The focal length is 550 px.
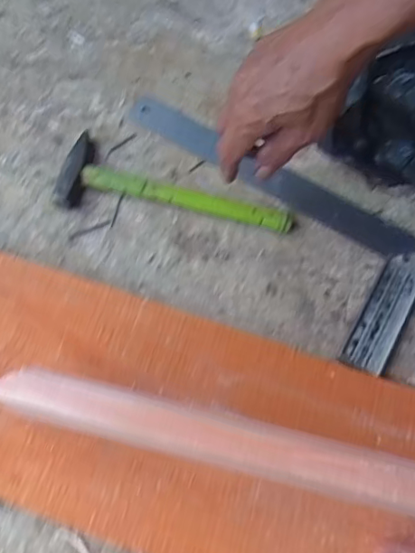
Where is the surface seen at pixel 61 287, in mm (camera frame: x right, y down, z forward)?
(-133, 10, 495)

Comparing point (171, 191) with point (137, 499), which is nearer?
point (137, 499)

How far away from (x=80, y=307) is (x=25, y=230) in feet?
0.37

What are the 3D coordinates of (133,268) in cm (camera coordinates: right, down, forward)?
(-7.3, -0.8, 53.5)

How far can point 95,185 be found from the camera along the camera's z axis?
55.3cm

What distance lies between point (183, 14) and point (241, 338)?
0.41 metres

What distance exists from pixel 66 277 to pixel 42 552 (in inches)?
8.98

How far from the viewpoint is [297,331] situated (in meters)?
0.54

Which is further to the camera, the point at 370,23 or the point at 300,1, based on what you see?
the point at 300,1

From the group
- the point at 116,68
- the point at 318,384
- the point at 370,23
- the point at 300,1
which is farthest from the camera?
the point at 300,1

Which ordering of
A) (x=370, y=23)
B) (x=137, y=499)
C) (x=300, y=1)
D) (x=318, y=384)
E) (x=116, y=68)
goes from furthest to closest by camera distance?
(x=300, y=1) > (x=116, y=68) > (x=318, y=384) > (x=137, y=499) > (x=370, y=23)

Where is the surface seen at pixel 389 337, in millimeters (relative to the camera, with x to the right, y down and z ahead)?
(169, 56, 538)

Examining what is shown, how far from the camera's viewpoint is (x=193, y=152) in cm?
59.0

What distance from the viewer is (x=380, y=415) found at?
1.600 feet

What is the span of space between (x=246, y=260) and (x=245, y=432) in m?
0.23

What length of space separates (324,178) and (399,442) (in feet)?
0.89

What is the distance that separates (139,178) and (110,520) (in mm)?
313

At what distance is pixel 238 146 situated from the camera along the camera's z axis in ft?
1.41

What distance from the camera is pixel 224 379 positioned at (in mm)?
484

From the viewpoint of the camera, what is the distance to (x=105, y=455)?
1.486 ft

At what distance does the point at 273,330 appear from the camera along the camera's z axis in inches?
21.11

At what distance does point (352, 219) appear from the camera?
57.9 cm

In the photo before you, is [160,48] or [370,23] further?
[160,48]
